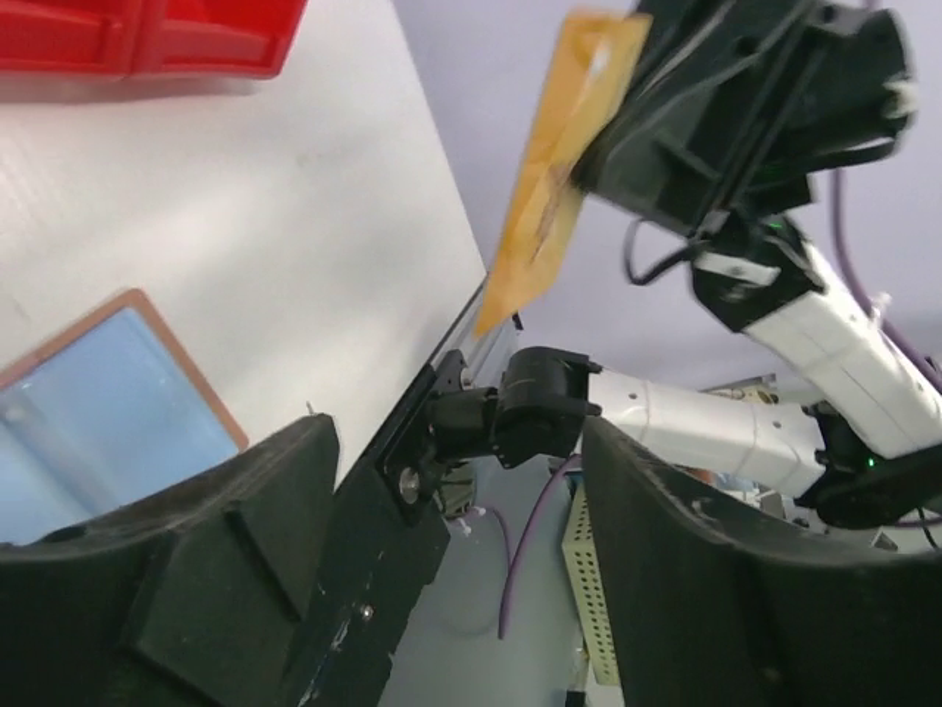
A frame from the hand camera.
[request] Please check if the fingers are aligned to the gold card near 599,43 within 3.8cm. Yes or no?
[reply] no
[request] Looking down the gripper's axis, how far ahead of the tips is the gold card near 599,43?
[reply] 8.0cm
